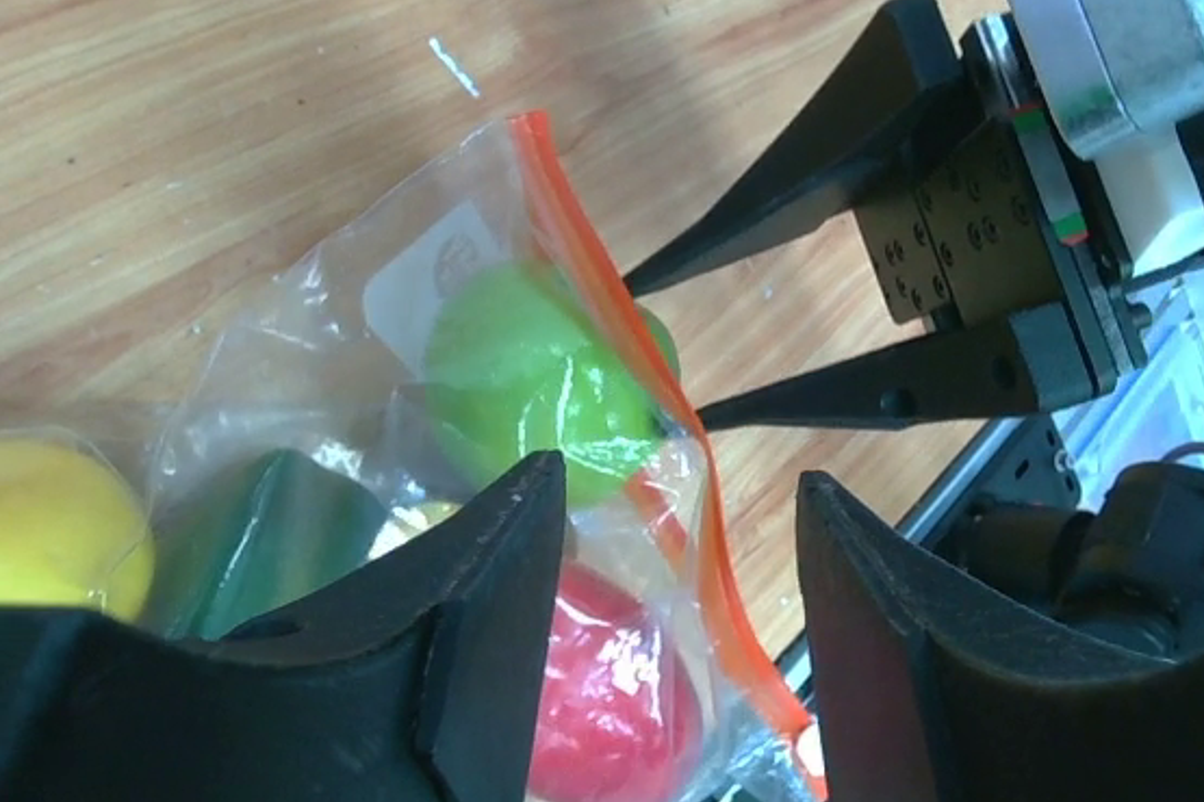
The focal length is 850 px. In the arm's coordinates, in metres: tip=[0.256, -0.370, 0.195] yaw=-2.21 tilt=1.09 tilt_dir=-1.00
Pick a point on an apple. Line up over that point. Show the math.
Apple: at (617, 742)
Spot straight below the gripper: (392, 468)
Gap right in the image ≈ 0.038 m
Gap up in the image ≈ -0.074 m
Image right, in the arm's axes = (cos(yaw), sin(yaw)) = (cos(-2.21), sin(-2.21)) = (-0.597, -0.803)
Image up, in the arm's axes = (-sin(yaw), cos(yaw)) = (0.803, -0.597)
Move = gap right × image right + gap up × image up = 0.038 × (-0.597, -0.803) + (-0.074) × (0.803, -0.597) = (-0.082, 0.014) m
Goal = tip + move = (0.256, -0.370) + (-0.082, 0.014) = (0.174, -0.356) m
Distance to move = √((-0.082)² + 0.014²) = 0.083 m
Lined up before moving (within 0.02 m)? 0.083 ≥ 0.02, so no
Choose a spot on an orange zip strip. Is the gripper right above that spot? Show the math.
Orange zip strip: at (554, 207)
Spot straight below the gripper: (392, 468)
Gap right in the image ≈ 0.015 m
Gap up in the image ≈ 0.075 m
Image right, in the arm's axes = (cos(yaw), sin(yaw)) = (cos(-2.21), sin(-2.21)) = (-0.597, -0.803)
Image up, in the arm's axes = (-sin(yaw), cos(yaw)) = (0.803, -0.597)
Move = gap right × image right + gap up × image up = 0.015 × (-0.597, -0.803) + 0.075 × (0.803, -0.597) = (0.051, -0.057) m
Goal = tip + move = (0.256, -0.370) + (0.051, -0.057) = (0.307, -0.427) m
Distance to move = √(0.051² + (-0.057)²) = 0.076 m
Lined up (within 0.02 m)? 0.076 ≥ 0.02, so no
